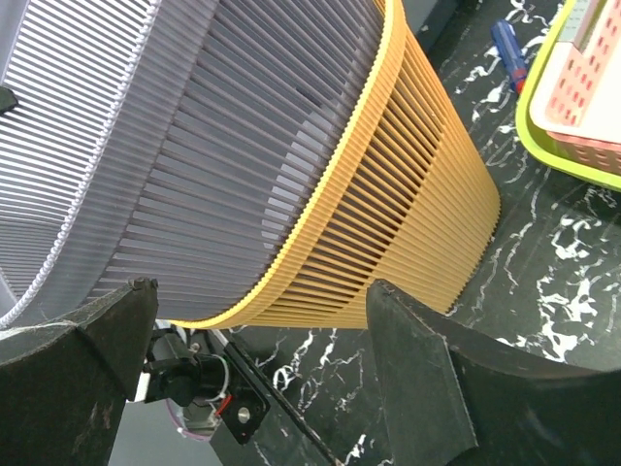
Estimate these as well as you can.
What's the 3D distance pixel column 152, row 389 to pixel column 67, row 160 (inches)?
12.4 in
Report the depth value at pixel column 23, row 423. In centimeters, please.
6.8 cm
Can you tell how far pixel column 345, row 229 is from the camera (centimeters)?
24.3 cm
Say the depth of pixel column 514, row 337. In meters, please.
0.410 m
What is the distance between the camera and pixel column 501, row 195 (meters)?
0.460 m
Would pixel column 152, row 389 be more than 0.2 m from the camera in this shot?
yes
